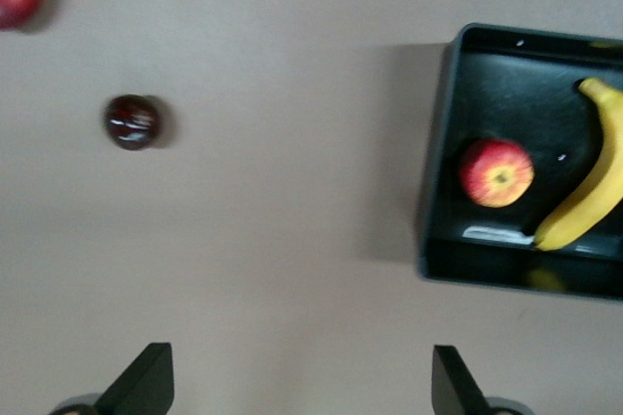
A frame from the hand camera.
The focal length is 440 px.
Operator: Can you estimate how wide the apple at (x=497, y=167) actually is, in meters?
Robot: About 0.073 meters
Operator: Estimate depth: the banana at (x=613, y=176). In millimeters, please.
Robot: About 455 millimeters
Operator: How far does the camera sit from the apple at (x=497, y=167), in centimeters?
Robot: About 43.9 centimeters
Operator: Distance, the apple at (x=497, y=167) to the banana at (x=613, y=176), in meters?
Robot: About 0.129 meters
